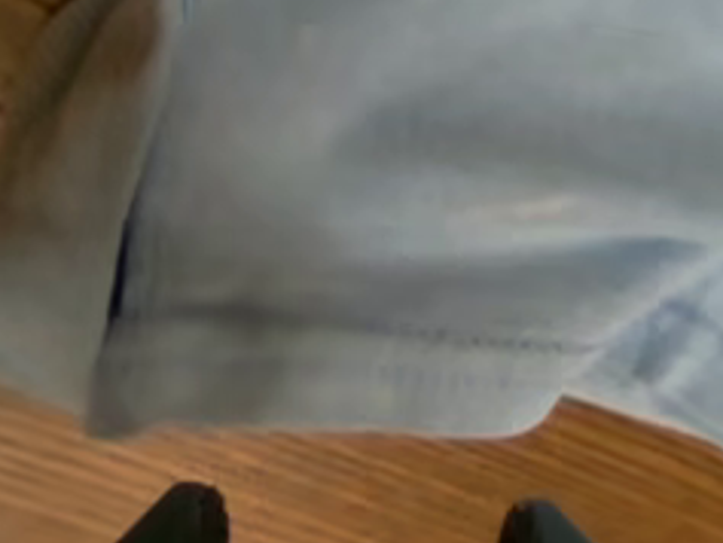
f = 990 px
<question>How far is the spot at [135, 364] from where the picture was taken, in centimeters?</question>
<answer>~15.7 cm</answer>
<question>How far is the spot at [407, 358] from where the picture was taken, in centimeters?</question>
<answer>~16.3 cm</answer>
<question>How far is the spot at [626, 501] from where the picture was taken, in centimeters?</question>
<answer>~20.1 cm</answer>
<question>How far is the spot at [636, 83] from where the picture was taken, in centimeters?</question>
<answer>~14.8 cm</answer>
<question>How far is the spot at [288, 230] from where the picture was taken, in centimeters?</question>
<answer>~15.2 cm</answer>
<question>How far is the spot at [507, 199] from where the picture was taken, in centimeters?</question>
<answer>~15.3 cm</answer>
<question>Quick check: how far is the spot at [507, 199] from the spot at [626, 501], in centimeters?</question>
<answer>~8.1 cm</answer>
